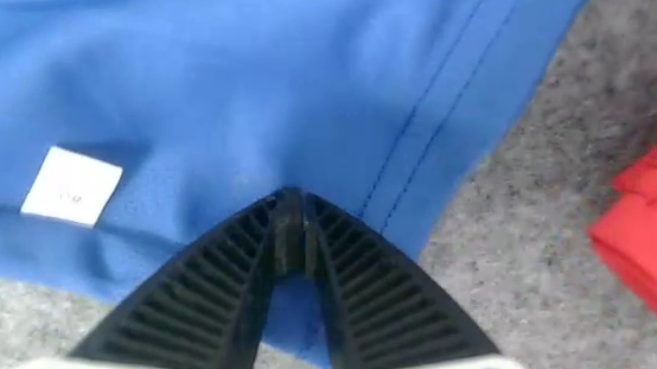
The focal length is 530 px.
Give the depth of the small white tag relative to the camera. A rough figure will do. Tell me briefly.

It's roughly 12 centimetres from the lens.

